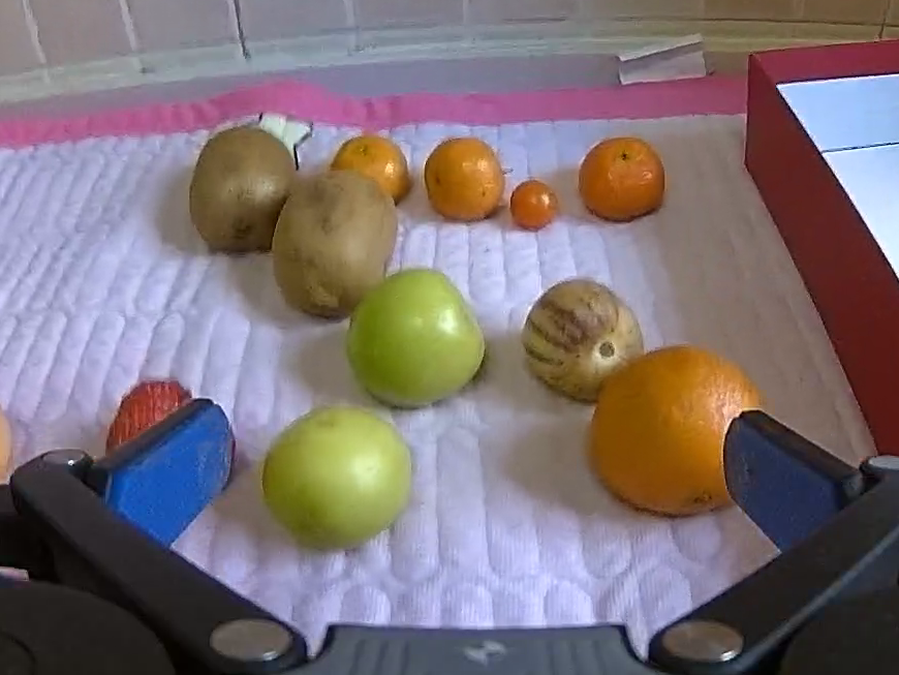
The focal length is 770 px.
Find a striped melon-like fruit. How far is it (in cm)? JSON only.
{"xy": [581, 337], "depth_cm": 26.0}
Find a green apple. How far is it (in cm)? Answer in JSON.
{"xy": [337, 474], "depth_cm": 21.2}
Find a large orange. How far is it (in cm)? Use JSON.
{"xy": [673, 427], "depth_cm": 21.7}
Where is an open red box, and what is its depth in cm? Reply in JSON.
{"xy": [818, 220], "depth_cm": 29.7}
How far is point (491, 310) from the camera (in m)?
0.316
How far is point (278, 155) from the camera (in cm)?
34.7
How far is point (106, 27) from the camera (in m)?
0.451
